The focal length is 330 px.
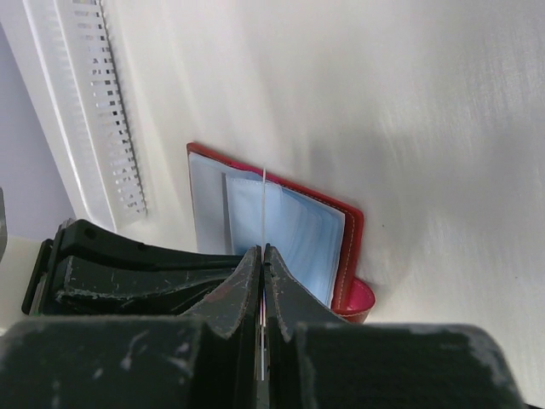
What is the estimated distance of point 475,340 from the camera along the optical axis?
0.03 meters

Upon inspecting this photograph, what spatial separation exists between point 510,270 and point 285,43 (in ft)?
0.47

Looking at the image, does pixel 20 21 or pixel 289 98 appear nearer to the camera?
pixel 289 98

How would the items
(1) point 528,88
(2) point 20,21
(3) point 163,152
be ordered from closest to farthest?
(1) point 528,88 → (3) point 163,152 → (2) point 20,21

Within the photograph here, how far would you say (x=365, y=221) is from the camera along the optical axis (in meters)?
0.17

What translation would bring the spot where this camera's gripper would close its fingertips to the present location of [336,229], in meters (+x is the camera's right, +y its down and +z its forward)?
(0.037, -0.008, 0.026)

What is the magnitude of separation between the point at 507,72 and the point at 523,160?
30 mm

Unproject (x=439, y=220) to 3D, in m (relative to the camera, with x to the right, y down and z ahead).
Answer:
(0.070, 0.005, 0.139)

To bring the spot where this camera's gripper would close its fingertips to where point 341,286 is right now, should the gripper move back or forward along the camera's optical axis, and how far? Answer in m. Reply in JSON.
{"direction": "forward", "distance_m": 0.036}

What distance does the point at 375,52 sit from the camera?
0.448 feet

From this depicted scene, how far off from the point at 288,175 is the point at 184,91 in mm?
113

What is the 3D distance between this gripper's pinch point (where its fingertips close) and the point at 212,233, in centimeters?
12.8

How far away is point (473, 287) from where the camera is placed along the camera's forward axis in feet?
0.45

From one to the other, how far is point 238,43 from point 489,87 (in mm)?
135

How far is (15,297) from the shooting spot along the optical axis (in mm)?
157

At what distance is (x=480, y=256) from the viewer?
0.13m

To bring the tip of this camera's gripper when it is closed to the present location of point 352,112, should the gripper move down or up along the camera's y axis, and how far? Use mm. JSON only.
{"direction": "up", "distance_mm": 64}

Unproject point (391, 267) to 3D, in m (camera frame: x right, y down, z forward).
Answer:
(0.059, 0.030, 0.164)

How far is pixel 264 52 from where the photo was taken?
0.590ft

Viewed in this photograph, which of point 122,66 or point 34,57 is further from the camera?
point 34,57

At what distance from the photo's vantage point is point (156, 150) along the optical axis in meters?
0.31

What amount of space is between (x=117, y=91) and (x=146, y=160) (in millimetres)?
72

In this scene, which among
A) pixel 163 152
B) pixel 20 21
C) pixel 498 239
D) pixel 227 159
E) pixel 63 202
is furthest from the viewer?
pixel 63 202

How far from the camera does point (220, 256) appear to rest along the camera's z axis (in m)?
0.22

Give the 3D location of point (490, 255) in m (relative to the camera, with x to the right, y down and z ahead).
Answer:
(0.085, 0.019, 0.129)

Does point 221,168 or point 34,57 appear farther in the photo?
point 34,57

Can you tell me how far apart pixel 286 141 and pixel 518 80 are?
109 mm
